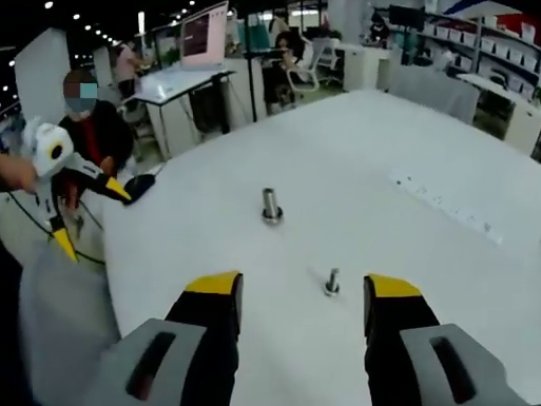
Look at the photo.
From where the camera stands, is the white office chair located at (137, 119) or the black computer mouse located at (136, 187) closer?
Closer: the black computer mouse

